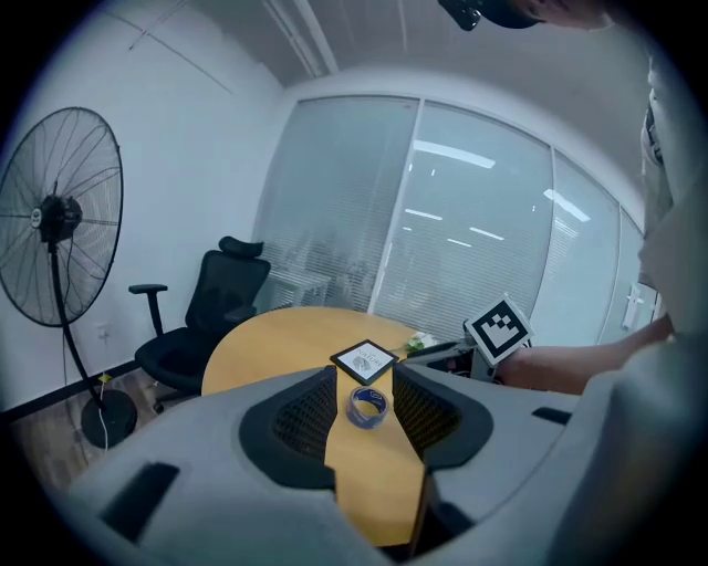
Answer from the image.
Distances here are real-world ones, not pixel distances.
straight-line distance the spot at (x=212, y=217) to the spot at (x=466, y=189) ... 1706 mm.
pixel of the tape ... (x=366, y=407)
